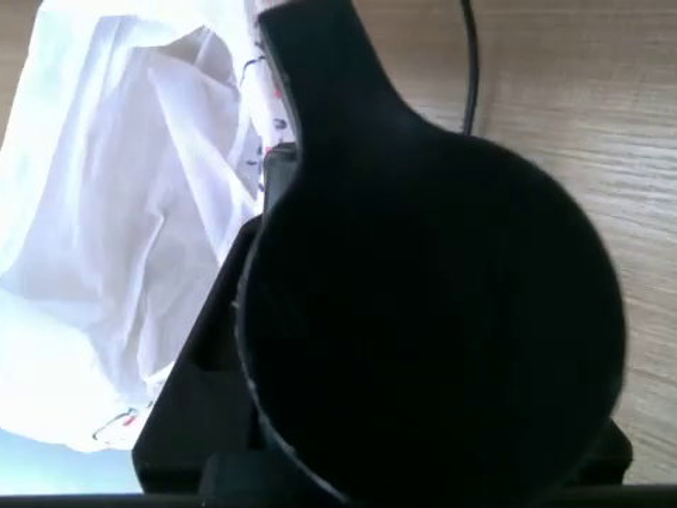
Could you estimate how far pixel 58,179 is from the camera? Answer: 31.3 centimeters
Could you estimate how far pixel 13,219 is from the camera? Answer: 29.9 centimeters
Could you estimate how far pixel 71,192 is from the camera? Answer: 32.2 centimeters
